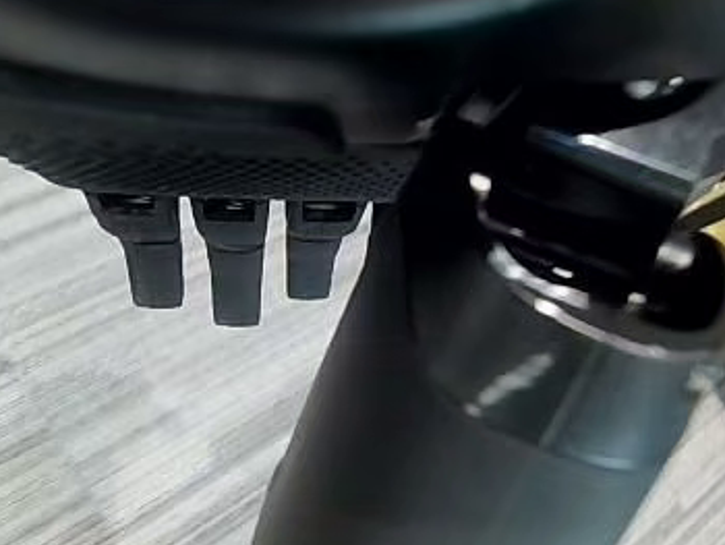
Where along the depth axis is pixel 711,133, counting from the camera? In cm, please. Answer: 6.5
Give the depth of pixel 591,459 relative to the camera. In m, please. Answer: 0.061
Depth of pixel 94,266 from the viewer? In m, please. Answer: 0.568
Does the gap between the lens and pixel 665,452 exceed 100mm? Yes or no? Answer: No
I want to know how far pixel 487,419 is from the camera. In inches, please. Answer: 2.4
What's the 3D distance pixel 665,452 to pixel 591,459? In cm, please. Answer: 0.8
